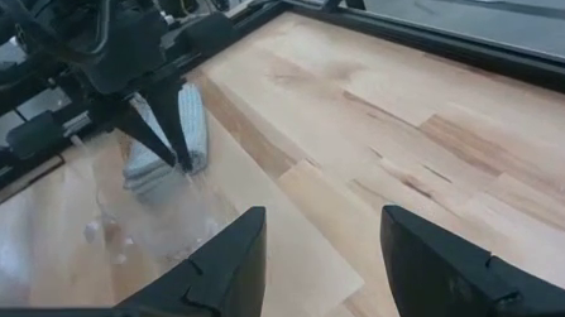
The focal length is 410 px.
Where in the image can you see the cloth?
(192, 131)

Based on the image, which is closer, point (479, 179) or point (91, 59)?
point (91, 59)

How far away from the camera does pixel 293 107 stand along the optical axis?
0.485 meters

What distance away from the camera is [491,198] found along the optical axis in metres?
0.291

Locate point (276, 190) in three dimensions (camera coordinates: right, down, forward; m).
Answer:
(-0.006, 0.030, 0.388)

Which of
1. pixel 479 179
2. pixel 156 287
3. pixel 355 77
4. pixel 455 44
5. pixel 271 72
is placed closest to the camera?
pixel 156 287

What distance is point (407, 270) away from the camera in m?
0.089

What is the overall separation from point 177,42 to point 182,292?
293mm

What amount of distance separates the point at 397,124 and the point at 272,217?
0.147m

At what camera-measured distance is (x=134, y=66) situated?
0.878 feet

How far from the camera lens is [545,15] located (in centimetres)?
189.4

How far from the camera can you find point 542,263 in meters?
0.245

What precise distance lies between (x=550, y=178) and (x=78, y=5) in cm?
34.9

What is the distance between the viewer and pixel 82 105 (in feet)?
1.050

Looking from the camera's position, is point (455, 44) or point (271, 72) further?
point (271, 72)

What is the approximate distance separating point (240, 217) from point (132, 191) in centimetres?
39.9

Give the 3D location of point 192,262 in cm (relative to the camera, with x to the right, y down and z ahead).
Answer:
(-1.6, 1.8, 7.3)

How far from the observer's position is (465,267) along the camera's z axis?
0.231ft
